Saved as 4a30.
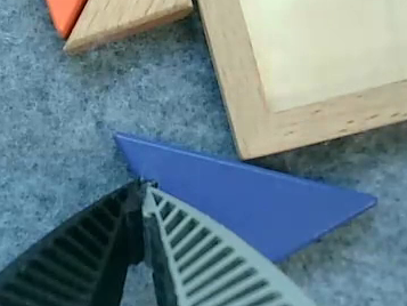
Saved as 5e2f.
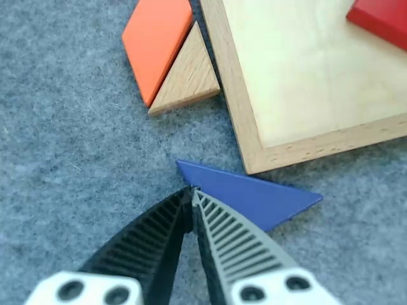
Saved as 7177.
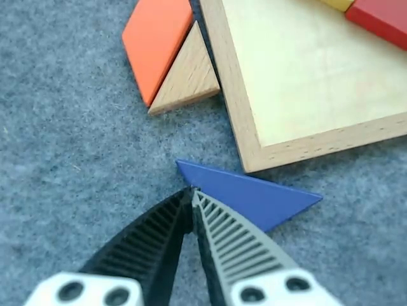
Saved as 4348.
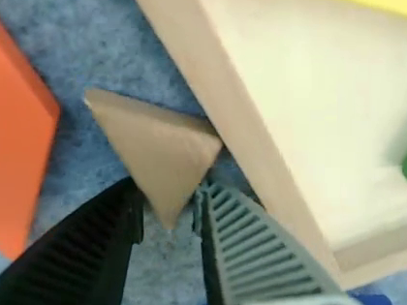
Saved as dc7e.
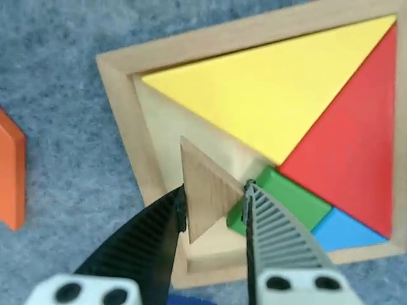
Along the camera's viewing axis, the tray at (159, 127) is 4.9 inches out.
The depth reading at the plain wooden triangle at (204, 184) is 4.4 inches.
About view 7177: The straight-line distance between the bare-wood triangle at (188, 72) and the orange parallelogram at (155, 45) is 0.8 inches.
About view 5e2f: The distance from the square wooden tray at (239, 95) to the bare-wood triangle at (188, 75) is 1.0 inches.
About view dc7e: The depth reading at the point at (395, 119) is 4.6 inches.
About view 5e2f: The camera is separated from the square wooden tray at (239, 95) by 5.0 inches.
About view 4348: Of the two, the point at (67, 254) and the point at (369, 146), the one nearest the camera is the point at (67, 254).
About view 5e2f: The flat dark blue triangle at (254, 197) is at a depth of 4.8 inches.
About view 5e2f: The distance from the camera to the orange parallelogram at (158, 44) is 5.1 inches.
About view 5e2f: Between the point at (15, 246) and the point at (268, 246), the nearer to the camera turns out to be the point at (268, 246).
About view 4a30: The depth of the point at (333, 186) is 4.9 inches.
